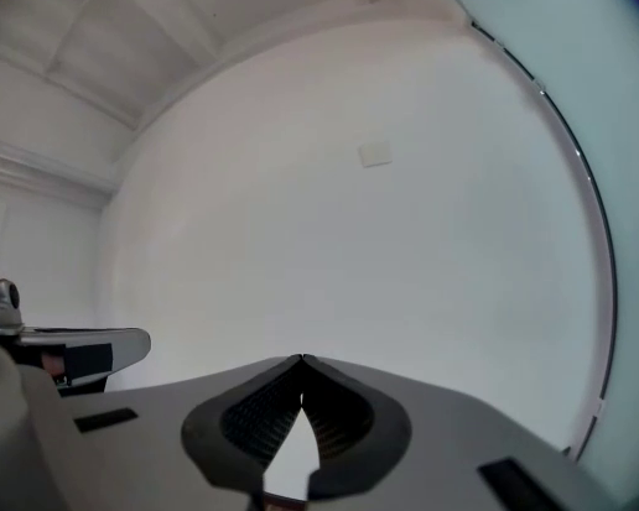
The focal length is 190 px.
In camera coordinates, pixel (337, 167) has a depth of 23.2 inches.
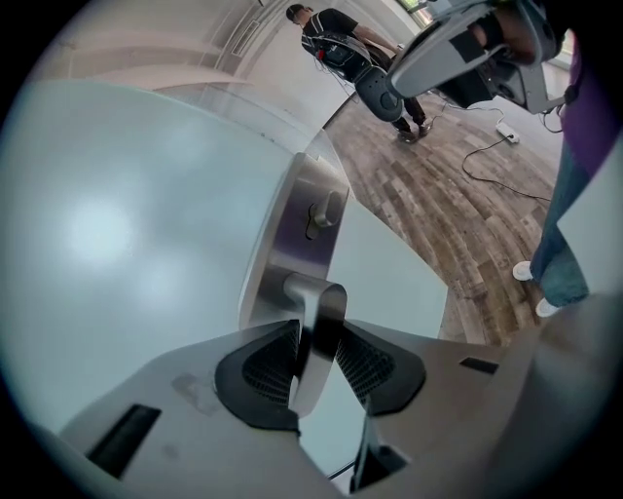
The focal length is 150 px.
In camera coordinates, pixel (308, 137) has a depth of 74.6 inches.
